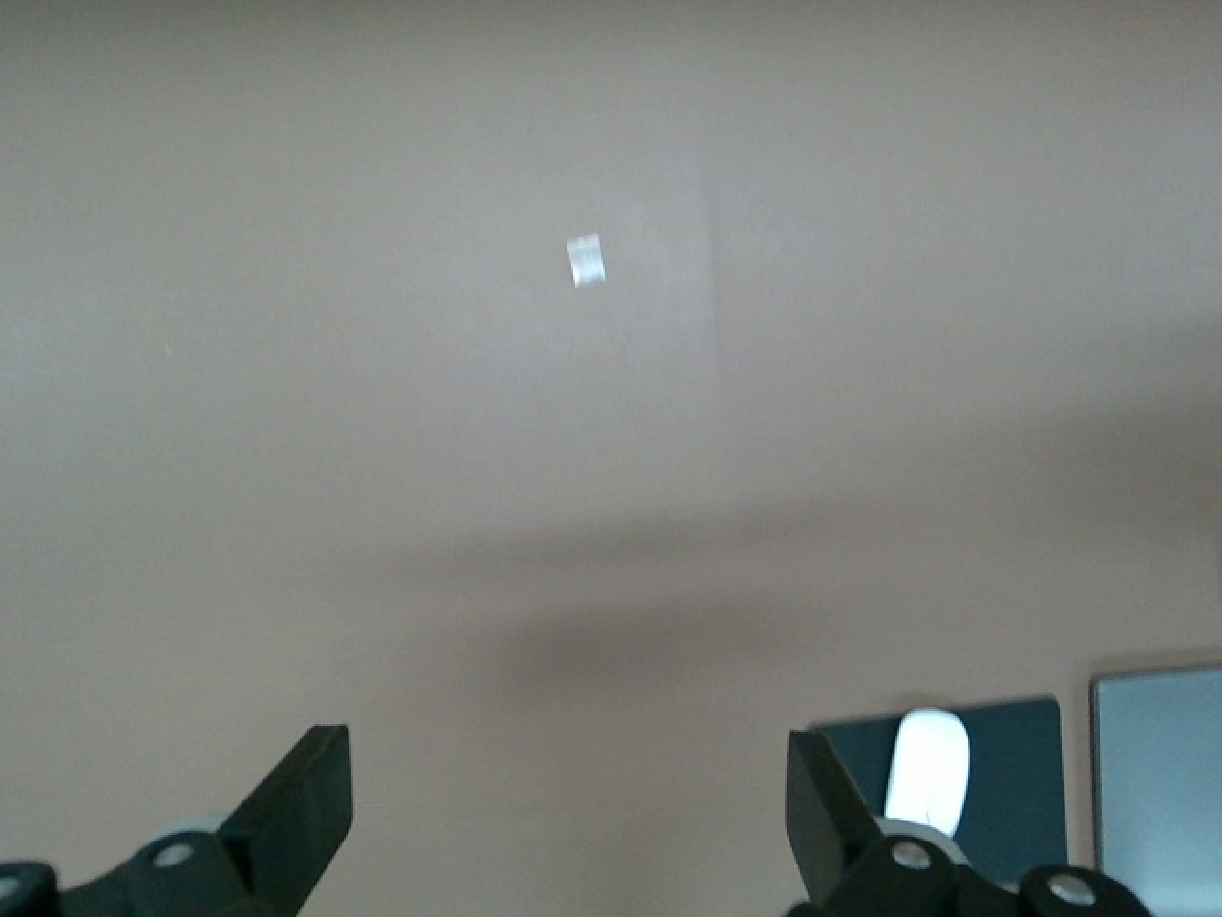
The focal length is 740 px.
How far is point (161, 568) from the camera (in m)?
0.578
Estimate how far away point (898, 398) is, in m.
0.560
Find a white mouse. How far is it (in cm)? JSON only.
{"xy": [930, 763], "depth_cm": 57.6}
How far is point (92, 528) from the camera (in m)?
0.574
